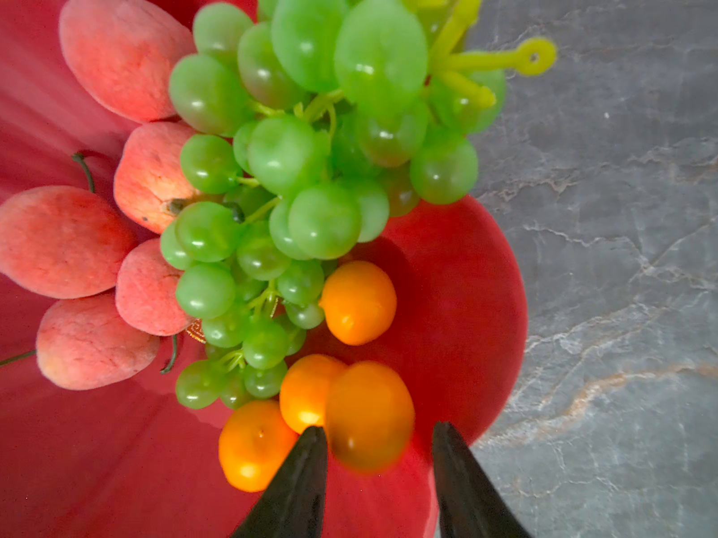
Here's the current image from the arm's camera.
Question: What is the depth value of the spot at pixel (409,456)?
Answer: 108 mm

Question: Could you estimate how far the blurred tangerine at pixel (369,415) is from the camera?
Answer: 94 mm

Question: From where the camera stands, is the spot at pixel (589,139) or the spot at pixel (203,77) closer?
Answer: The spot at pixel (203,77)

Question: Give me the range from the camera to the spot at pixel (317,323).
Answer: 134 mm

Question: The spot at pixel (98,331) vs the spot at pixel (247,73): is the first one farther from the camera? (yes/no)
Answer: Yes

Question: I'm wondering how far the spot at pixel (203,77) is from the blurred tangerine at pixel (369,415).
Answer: 101 mm

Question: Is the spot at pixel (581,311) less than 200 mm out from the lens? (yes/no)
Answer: Yes

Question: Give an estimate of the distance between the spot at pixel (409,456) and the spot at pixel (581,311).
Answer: 102 mm

